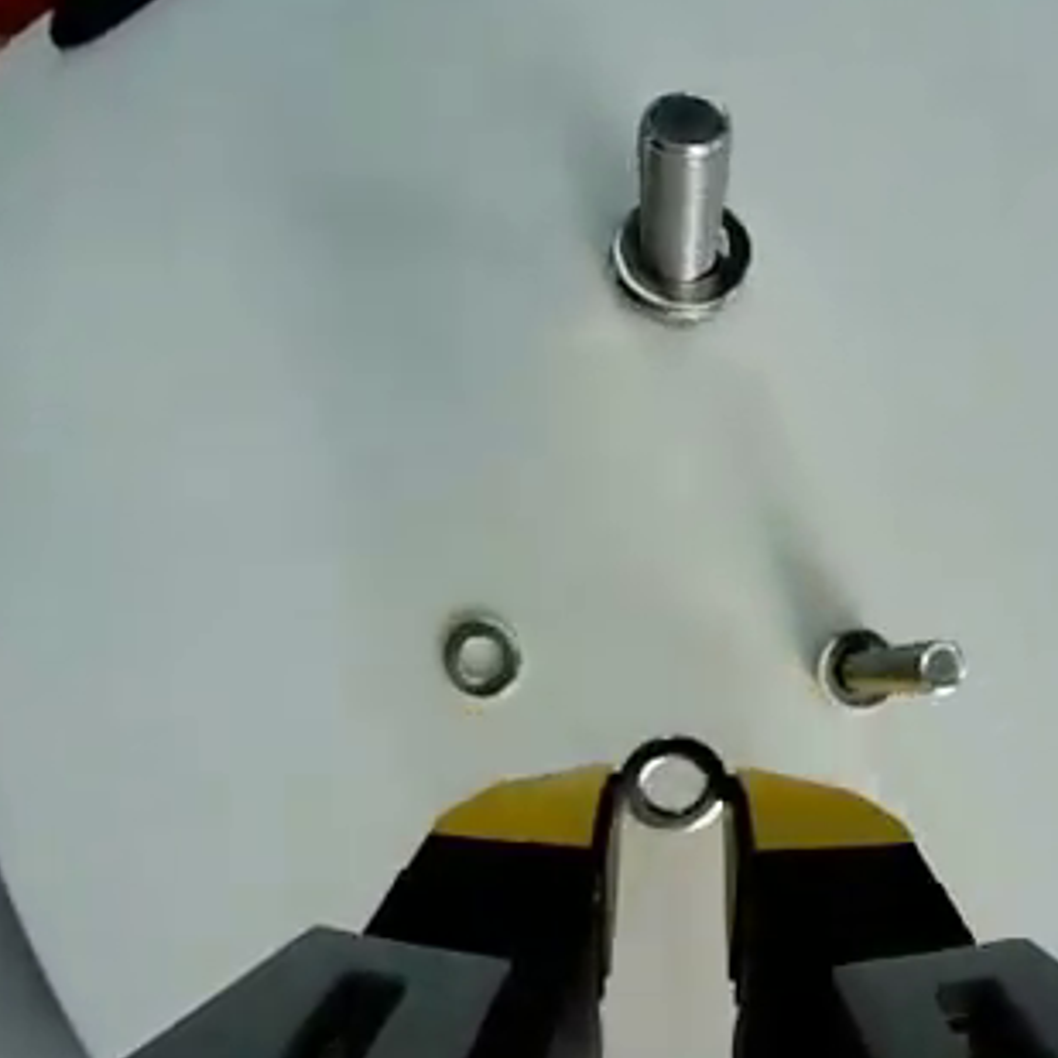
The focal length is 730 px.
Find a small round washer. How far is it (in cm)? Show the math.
Position in the image: (481, 652)
Edge pixels: (482, 614), (482, 700)
Apparent span = 700 - 614 = 86 px
Real span ≈ 2.2 cm
Depth = focal length × real span / apparent span = 730 × 2.2 / 86 = 18.7 cm
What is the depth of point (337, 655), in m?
0.173
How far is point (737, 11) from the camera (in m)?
0.234
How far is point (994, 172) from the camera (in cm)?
21.2
